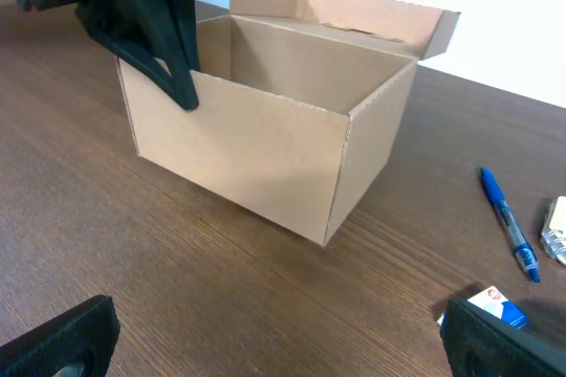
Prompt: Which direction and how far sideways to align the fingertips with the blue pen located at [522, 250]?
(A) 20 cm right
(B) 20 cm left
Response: (A)

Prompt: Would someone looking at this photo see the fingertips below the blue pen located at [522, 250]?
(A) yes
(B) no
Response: (A)

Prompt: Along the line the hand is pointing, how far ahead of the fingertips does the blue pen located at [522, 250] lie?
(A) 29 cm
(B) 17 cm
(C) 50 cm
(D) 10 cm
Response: (B)

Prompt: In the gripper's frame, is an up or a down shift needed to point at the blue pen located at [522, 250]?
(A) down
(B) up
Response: (A)

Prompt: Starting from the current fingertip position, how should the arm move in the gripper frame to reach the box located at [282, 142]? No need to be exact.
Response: 0 cm right, 1 cm up, 13 cm forward

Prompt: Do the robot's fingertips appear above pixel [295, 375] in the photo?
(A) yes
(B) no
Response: (A)

